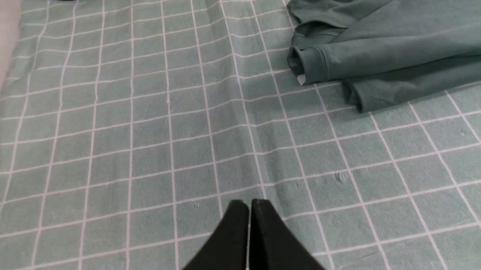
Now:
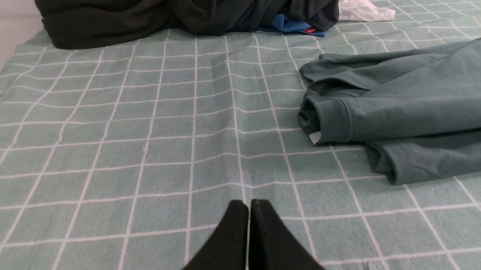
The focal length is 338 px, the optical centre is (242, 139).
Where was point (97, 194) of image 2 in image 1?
[142, 142]
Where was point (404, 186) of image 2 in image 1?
[369, 113]
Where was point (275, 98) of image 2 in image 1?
[267, 39]
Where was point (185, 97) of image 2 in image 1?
[189, 45]
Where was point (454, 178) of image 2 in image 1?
[408, 103]
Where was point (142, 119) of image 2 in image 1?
[158, 72]
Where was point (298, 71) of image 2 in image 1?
[286, 7]
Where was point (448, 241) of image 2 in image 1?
[396, 153]
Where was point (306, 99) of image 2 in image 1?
[292, 47]
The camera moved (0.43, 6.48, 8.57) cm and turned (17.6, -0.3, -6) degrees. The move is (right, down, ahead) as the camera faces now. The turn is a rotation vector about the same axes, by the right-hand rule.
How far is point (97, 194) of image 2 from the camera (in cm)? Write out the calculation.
In image 1: (142, 142)
Lens distortion: small
Without the rotation = (142, 142) rotated by (-17.6, 0.3, 6) degrees = (134, 238)
Disparity in y = 238 - 194 = 44 px
Pixels from centre = 238 - 139 = 99 px
Depth = (focal length · move down - pixels from centre · move ahead) / disparity = (338 · 6.48 - 99 · 8.57) / 44 = (2190.24 - 848.43) / 44 = 1341.81 / 44 = 30.5 cm
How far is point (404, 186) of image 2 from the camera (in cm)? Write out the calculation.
In image 1: (369, 113)
Lens distortion: small
Without the rotation = (369, 113) rotated by (-17.6, 0.3, 6) degrees = (371, 232)
Disparity in y = 232 - 186 = 46 px
Pixels from centre = 232 - 139 = 93 px
Depth = (focal length · move down - pixels from centre · move ahead) / disparity = (338 · 6.48 - 93 · 8.57) / 46 = (2190.24 - 797.01) / 46 = 1393.23 / 46 = 30.3 cm
